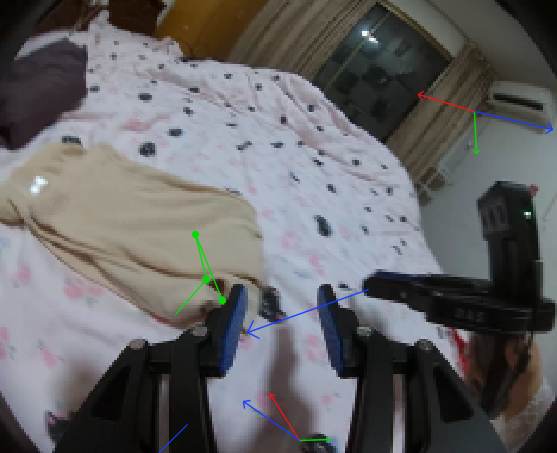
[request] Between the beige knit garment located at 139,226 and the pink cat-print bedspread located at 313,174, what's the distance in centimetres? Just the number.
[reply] 40.4
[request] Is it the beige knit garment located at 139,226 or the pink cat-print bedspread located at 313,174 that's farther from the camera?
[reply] pink cat-print bedspread
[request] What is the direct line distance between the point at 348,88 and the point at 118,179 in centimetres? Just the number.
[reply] 212.7
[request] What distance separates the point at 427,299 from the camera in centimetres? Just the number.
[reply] 11.3
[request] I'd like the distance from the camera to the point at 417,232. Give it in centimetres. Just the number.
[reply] 72.2
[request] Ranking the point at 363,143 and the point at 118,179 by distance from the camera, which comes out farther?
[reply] point at 363,143
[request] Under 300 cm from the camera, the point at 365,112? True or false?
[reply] True
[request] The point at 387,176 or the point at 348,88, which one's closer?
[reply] point at 387,176
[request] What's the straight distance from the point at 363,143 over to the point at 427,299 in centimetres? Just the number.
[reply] 78.7
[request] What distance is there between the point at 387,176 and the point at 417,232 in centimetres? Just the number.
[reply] 25.0
